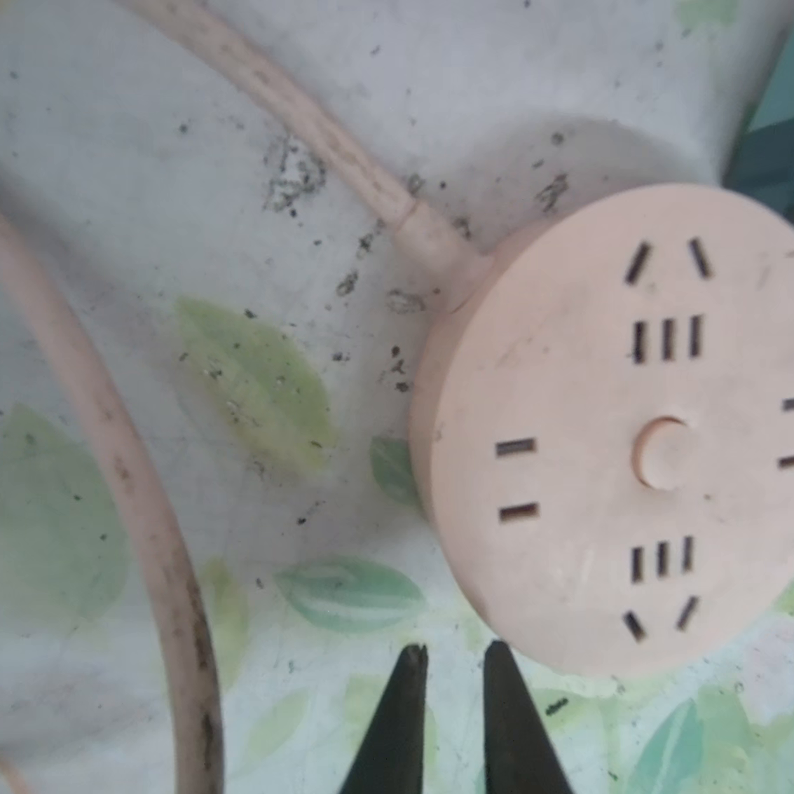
the round pink power strip ahead of fingertips along the gripper's axis (centimeters): 2.3
Image up/down needed from the gripper's centerline for the round pink power strip: up
TCP lateral offset to the round pink power strip (centimeters): right: 3.5
